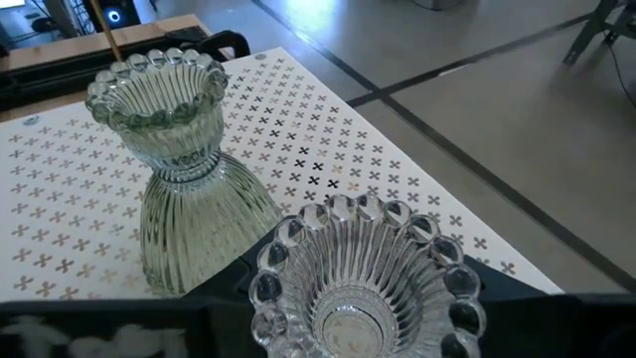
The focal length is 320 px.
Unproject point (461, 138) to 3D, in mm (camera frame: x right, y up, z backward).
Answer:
(756, 202, -1678)

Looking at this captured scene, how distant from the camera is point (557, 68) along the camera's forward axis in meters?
2.185

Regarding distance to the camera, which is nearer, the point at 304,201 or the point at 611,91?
the point at 304,201

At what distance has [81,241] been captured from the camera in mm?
157

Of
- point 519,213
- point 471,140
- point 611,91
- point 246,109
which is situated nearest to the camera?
point 246,109

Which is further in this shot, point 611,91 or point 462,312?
point 611,91

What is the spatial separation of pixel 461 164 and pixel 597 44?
1.927m

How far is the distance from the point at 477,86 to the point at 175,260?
7.429ft

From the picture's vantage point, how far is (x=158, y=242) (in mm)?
125

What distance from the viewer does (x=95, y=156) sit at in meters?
0.195

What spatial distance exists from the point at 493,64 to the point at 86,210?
2.570m

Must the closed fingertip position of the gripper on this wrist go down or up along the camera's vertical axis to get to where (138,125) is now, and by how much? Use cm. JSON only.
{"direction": "up", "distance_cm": 3.2}

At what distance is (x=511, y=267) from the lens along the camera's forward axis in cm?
15.3

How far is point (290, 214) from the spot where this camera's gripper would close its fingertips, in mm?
66

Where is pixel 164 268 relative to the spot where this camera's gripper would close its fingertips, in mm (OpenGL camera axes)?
(-71, -17, -19)

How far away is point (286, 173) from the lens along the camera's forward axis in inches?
7.47

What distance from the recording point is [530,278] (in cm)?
14.8

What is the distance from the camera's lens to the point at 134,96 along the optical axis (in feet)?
0.314

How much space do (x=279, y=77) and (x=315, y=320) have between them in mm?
215

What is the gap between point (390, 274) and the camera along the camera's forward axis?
0.089 meters

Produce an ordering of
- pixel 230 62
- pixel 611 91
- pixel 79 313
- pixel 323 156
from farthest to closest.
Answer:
1. pixel 611 91
2. pixel 230 62
3. pixel 323 156
4. pixel 79 313

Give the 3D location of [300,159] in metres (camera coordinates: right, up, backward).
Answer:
(-0.010, 0.011, -0.197)

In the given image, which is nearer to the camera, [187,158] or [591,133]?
[187,158]

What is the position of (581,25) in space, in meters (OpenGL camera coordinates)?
(2.222, 1.273, -2.675)

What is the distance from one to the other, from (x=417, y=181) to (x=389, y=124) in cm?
161.8

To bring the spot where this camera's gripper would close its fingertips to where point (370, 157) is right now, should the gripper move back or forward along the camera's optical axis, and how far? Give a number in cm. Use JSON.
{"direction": "forward", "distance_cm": 9.1}

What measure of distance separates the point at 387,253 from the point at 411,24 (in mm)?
2952
